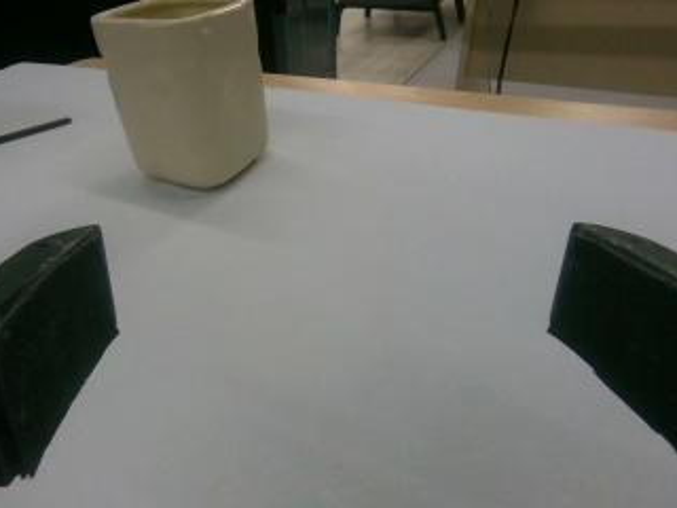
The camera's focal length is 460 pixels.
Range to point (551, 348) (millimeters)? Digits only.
197
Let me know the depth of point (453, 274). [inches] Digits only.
9.3
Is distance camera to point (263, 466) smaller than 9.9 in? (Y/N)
Y
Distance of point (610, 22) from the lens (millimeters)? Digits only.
1307
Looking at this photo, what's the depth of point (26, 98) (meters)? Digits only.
0.490
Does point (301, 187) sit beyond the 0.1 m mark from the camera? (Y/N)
Y
